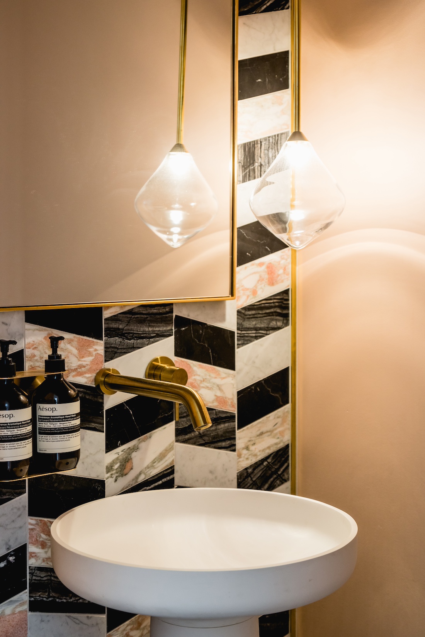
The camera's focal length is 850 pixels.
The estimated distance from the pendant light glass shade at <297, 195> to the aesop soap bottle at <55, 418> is forty-nine centimetres.
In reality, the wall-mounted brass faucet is six centimetres wide.
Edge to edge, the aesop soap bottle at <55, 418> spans seven centimetres.
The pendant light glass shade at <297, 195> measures fourteen centimetres across.
